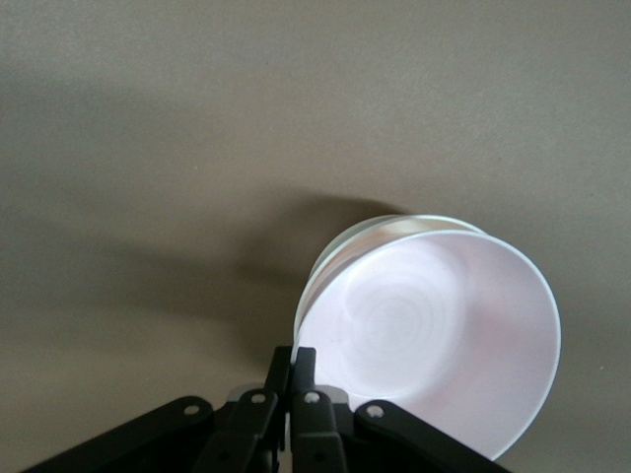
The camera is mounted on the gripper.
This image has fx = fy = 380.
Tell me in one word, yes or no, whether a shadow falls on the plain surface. Yes
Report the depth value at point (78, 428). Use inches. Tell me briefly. Maybe 9.0 in.
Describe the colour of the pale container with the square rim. The container's rim is round, not square, and its inside is whitish with a pink tint.
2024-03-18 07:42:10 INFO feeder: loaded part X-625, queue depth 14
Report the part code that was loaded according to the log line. The loaded part code is X-625.
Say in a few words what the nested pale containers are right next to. The black gripper fingers
